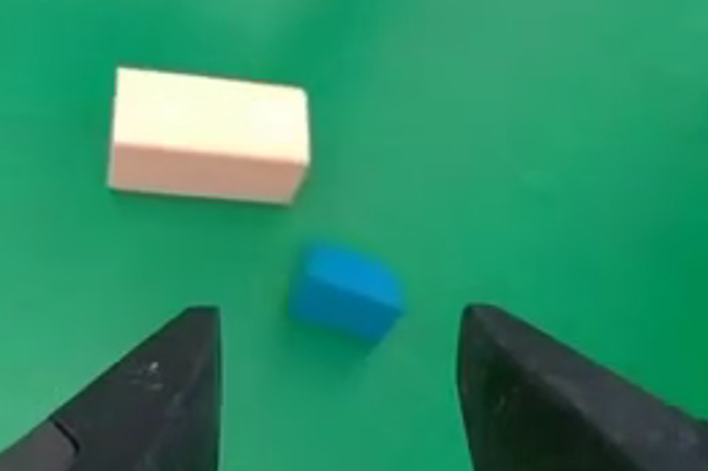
Counting the tan block near x=211, y=134 and the blue block near x=344, y=289, how many lie further right in the image than the blue block near x=344, y=289: one or none?
A: none
B: one
A
In this frame rotated by 180 degrees, is the tan block near x=211, y=134 to the left or right of the blue block near x=344, y=289?
A: left
B: right
B
